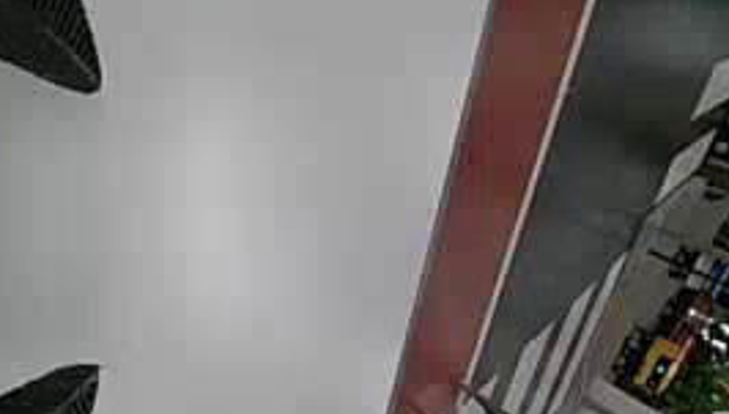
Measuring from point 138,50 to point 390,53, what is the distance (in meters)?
0.173

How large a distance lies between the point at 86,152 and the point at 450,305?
2.922 m

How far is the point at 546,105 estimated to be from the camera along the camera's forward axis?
115.32 inches

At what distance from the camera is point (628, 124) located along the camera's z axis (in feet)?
13.885

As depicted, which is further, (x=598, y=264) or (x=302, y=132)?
(x=598, y=264)

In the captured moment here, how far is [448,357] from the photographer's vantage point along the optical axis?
3357 mm

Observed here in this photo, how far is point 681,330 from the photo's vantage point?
30.521 ft

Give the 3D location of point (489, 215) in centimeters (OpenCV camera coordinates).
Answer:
(60.0, 4.3, 293.2)

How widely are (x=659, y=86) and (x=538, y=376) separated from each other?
2667mm

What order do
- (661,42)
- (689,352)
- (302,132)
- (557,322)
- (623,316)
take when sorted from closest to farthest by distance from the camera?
(302,132)
(661,42)
(557,322)
(623,316)
(689,352)

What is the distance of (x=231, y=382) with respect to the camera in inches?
15.23

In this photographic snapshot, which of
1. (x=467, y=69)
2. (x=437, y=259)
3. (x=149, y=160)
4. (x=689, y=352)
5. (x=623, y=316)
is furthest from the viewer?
(x=689, y=352)

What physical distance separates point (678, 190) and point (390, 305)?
7541mm

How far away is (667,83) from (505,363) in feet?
7.855

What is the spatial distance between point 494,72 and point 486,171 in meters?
0.492

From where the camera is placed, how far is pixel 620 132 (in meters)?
4.159

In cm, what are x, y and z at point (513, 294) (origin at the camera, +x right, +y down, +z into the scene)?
(94.0, 56.1, 380.9)

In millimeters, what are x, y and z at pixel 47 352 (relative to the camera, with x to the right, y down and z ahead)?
(-148, 68, 265)

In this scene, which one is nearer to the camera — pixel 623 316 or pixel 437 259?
pixel 437 259

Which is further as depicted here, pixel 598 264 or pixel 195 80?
pixel 598 264

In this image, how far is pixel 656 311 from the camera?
9437 mm

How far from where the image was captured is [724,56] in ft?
19.569

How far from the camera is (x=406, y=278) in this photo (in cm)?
52.1
